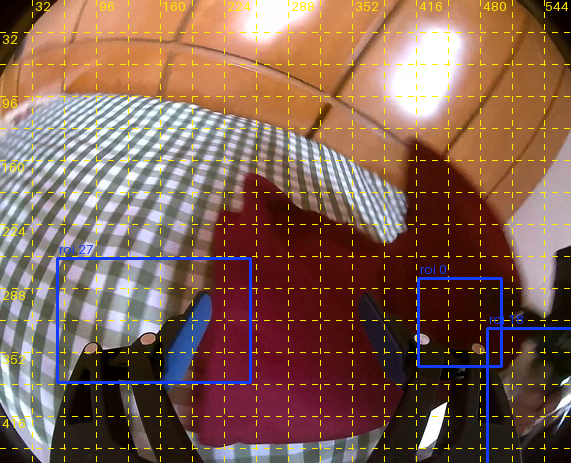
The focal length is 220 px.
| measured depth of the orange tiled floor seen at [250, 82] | 0.385 meters |
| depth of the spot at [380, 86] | 0.386 meters |
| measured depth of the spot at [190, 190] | 0.246 meters |
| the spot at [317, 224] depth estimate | 0.280 meters |
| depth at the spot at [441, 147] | 0.497 meters |
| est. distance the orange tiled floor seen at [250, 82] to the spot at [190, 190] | 0.317 meters |
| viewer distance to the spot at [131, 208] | 0.192 meters |
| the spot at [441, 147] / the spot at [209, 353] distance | 0.734 meters |
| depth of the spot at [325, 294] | 0.215 meters |
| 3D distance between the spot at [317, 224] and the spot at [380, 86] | 0.402 meters |
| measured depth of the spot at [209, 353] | 0.149 meters |
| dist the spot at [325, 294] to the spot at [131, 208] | 0.223 meters |
